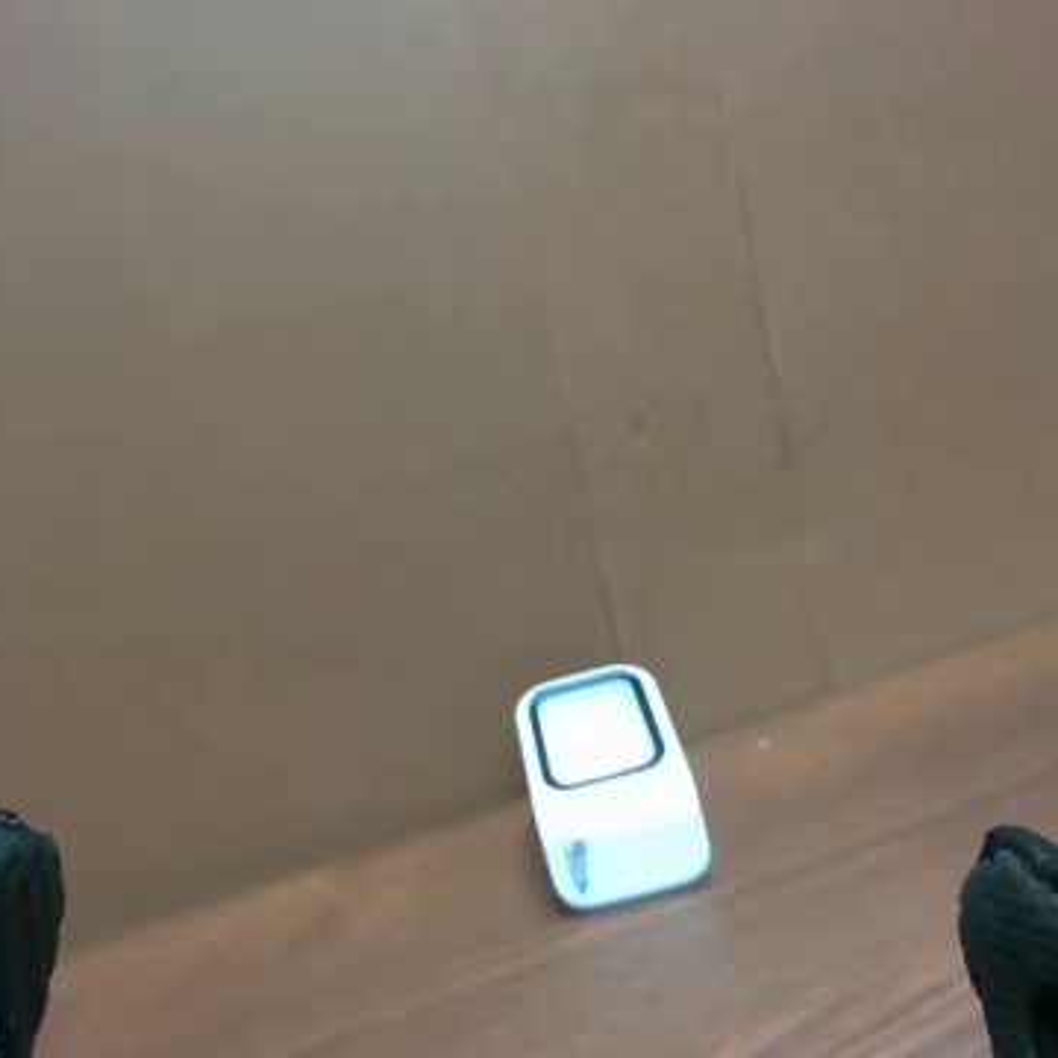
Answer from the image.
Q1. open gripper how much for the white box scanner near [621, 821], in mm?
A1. ~87 millimeters

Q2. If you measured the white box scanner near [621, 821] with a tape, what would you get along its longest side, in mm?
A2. ~141 millimeters

